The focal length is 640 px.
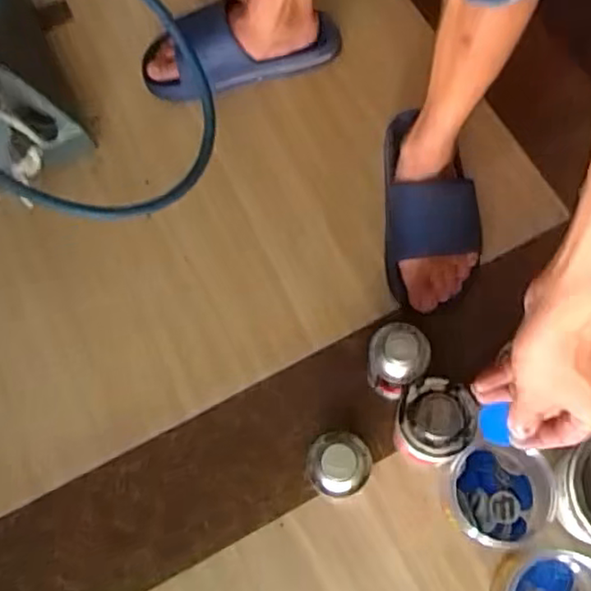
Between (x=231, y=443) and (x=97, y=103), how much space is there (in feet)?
1.792

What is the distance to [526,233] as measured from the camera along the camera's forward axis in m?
0.853

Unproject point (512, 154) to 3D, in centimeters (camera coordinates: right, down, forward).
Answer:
(30.1, -19.6, 86.7)

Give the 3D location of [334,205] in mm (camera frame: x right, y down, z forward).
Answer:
(54, -124, 881)

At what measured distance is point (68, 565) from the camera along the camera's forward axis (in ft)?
2.390

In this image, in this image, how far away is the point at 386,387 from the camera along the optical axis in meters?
0.720

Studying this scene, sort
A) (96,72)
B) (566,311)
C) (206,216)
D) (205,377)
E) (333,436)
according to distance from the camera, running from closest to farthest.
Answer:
(566,311) → (333,436) → (205,377) → (206,216) → (96,72)

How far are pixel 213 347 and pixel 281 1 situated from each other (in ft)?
1.483

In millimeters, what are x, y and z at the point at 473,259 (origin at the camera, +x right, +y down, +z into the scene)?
(223, -45, 787)

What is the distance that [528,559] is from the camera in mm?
645

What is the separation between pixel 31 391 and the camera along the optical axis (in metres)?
0.826

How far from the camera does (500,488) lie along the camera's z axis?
69.8 centimetres

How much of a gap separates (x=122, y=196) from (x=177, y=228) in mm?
96

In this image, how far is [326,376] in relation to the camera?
2.585 feet

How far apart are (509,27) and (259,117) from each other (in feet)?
1.419

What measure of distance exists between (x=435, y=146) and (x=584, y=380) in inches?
16.15

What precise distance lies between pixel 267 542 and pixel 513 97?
2.542 feet

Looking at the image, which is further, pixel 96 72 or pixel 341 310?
pixel 96 72

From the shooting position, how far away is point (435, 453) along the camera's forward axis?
0.653 m

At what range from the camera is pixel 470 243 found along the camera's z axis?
2.590 ft

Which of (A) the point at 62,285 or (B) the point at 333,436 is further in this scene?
(A) the point at 62,285

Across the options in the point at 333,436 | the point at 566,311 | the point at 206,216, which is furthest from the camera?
the point at 206,216
